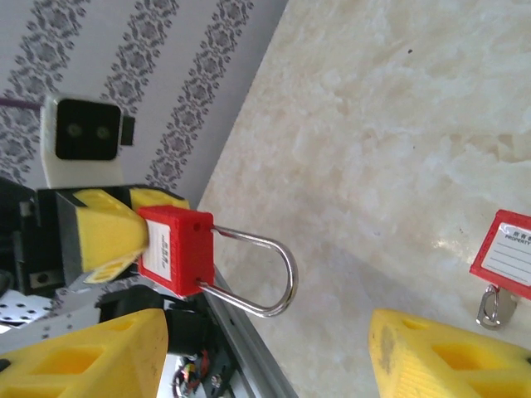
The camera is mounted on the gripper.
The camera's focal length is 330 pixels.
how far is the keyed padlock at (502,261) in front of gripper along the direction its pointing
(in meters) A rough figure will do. 0.09
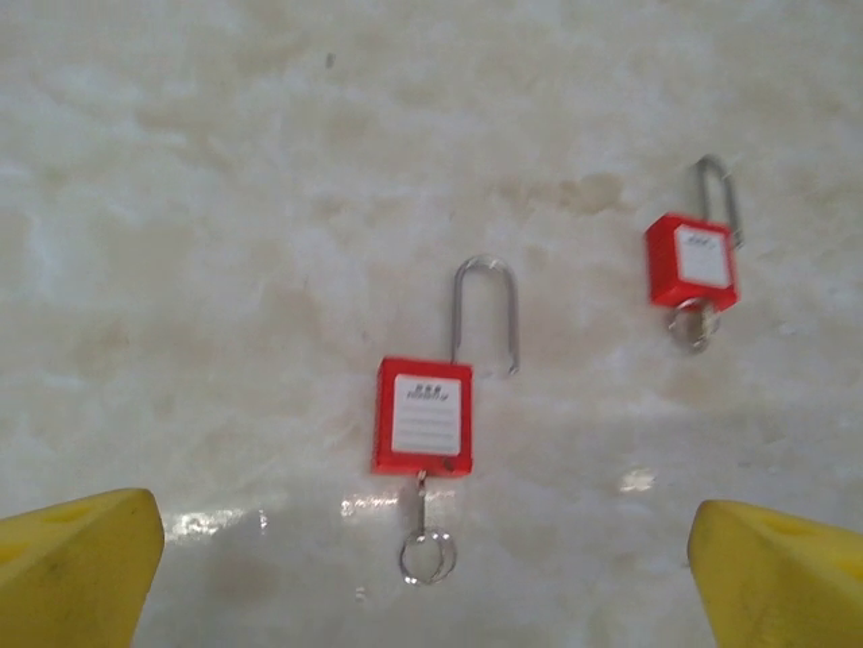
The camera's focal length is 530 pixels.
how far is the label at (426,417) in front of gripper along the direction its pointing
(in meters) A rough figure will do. 0.11
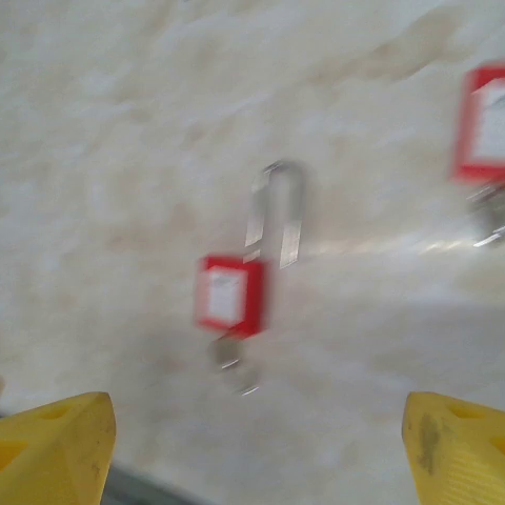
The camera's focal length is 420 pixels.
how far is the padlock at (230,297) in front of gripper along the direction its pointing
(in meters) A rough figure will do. 0.14
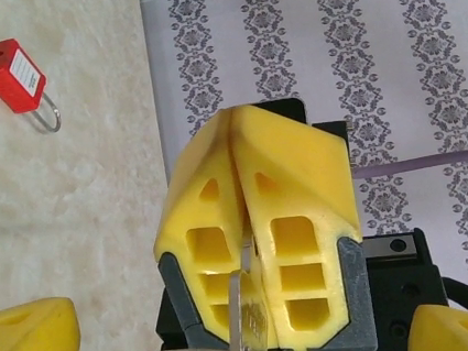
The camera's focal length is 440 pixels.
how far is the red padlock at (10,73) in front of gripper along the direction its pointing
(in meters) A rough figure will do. 0.25
